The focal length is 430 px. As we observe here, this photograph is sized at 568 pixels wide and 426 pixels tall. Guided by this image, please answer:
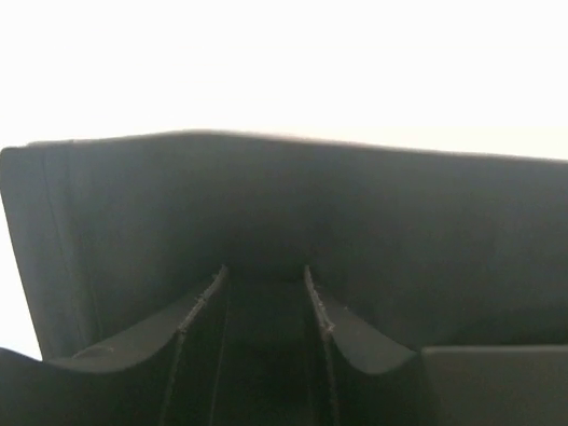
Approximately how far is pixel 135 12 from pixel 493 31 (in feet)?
0.39

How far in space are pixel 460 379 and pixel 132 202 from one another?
121 millimetres

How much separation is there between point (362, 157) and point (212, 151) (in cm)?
5.1

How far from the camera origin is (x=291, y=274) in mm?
154

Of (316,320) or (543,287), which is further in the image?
(543,287)

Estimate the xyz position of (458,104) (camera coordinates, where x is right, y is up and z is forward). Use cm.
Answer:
(6.3, 3.9, 15.4)

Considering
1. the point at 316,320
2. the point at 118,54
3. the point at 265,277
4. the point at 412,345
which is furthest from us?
the point at 412,345

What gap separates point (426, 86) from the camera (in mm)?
150

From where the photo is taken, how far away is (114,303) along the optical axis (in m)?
0.14

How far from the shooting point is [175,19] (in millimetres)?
131

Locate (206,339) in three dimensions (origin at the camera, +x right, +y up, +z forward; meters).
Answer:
(-0.020, -0.032, 0.106)

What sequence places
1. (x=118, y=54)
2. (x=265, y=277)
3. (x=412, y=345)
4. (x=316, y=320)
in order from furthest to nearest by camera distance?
(x=412, y=345) → (x=265, y=277) → (x=118, y=54) → (x=316, y=320)

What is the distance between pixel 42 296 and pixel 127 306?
0.091 feet

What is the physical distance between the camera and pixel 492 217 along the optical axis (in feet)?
0.54

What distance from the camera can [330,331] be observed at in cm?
8.9

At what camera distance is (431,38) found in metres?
0.15

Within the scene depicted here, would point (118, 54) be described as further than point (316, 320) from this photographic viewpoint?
Yes

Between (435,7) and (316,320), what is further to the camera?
(435,7)

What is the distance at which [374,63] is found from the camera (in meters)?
0.14

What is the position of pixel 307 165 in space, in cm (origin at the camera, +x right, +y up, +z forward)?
(0.8, 1.6, 14.4)

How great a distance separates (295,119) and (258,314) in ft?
0.23

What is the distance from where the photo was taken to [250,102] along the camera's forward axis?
141 mm
